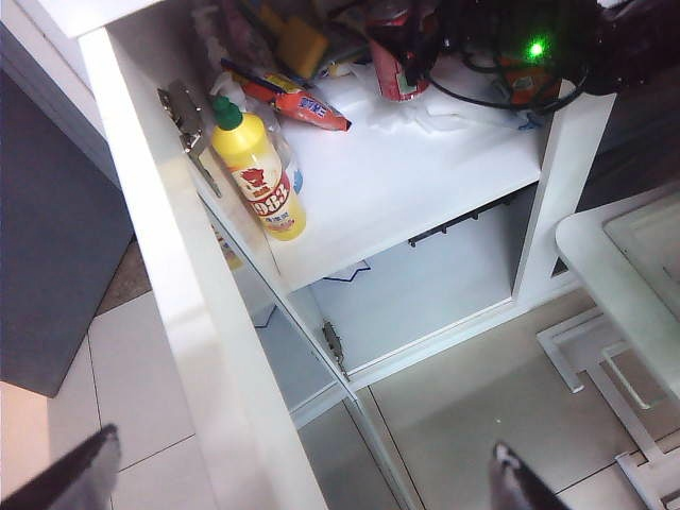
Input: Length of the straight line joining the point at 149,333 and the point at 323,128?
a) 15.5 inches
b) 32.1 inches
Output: b
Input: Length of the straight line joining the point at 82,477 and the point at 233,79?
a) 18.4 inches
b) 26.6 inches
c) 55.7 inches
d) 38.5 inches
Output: b
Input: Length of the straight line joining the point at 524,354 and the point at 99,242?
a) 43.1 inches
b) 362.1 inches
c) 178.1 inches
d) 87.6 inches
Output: a
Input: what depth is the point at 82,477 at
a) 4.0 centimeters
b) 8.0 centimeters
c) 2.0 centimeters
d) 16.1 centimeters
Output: b
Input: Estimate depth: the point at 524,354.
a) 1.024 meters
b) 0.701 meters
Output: a
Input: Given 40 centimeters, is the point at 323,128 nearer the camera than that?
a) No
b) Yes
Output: a
